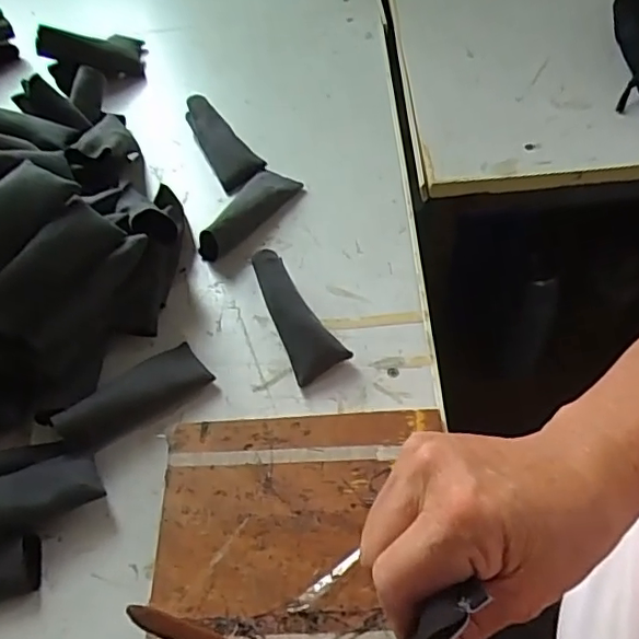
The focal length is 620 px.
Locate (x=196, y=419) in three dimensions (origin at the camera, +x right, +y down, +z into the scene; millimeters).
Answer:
(-83, 68, 419)

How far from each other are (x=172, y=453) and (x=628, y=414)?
0.899ft

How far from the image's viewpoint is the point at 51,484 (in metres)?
0.384

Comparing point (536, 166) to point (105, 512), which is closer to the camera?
point (105, 512)

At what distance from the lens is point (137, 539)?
38.6cm

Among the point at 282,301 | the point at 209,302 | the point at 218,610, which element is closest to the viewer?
the point at 218,610

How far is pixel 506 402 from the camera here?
3.461 feet

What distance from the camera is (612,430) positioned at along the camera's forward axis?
0.243m

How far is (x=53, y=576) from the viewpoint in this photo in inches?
14.91

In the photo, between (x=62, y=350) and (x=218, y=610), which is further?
(x=62, y=350)

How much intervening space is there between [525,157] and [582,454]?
14.56 inches

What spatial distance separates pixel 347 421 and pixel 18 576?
0.218 m

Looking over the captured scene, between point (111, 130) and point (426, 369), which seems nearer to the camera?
point (426, 369)

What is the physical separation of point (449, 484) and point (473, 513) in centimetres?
1.4

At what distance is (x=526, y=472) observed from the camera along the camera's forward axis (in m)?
0.220

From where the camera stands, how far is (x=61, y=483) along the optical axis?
1.262 feet

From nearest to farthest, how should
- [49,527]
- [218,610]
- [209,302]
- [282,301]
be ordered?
[218,610], [49,527], [282,301], [209,302]

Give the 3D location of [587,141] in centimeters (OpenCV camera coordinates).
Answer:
(23.3, -15.5, 54.1)

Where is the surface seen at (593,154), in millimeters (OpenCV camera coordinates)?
(232, -140, 526)

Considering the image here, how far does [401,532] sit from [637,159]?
43.6cm

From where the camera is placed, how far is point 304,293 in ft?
1.562

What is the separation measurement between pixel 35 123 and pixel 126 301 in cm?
20.6

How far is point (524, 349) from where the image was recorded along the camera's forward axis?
986 millimetres
